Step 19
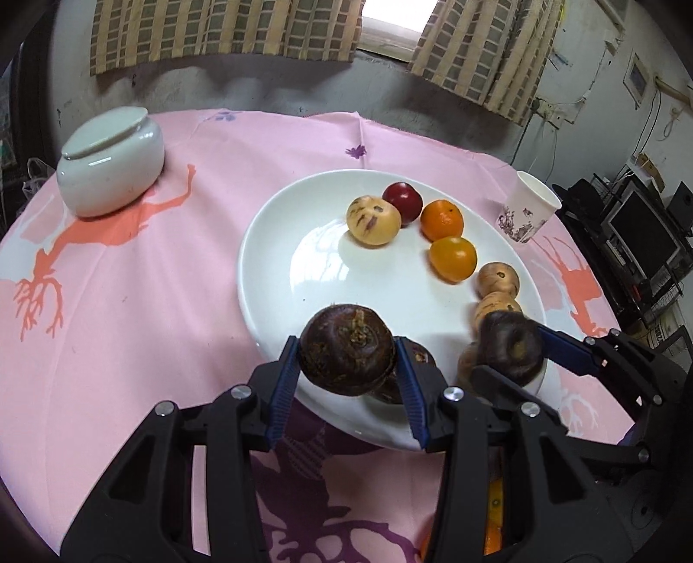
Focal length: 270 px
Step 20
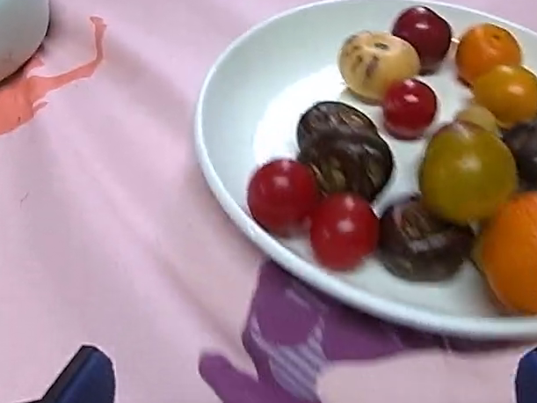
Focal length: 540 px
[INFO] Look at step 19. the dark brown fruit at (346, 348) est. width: 3.9 centimetres
